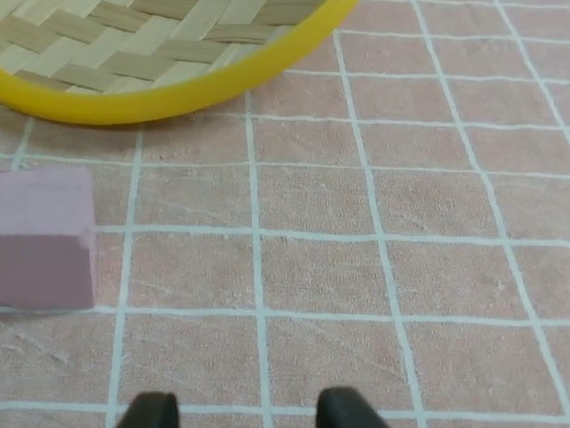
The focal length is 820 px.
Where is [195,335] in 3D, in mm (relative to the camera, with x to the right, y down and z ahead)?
(-30, 41, 274)

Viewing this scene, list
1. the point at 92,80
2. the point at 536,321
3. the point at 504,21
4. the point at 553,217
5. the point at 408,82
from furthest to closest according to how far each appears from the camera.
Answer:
the point at 504,21 > the point at 408,82 > the point at 92,80 > the point at 553,217 > the point at 536,321

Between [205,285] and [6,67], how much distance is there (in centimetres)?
15.8

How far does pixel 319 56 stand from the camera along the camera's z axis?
16.30 inches

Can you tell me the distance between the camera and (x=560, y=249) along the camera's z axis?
323mm

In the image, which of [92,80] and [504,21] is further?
[504,21]

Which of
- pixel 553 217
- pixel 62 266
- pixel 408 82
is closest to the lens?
pixel 62 266

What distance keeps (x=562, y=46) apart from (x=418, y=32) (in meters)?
0.07

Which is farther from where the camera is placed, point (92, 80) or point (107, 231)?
point (92, 80)

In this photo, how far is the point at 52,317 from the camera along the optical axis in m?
0.28

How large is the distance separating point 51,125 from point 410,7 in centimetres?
21.3

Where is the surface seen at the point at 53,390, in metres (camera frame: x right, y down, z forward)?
(-0.073, 0.056, 0.253)

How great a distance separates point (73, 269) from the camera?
26.6cm

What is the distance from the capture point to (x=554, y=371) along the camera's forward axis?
278mm

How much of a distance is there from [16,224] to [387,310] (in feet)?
0.43

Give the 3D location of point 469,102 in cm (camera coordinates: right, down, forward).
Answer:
(8.5, -5.1, 39.4)

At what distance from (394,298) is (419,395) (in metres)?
0.04

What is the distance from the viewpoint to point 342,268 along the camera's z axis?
30.5cm

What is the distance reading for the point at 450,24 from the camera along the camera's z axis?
44.9 centimetres

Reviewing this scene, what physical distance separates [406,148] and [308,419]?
0.487 ft

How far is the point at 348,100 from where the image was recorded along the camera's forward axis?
387 mm

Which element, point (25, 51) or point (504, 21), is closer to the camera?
point (25, 51)

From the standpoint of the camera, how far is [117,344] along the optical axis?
0.881 feet
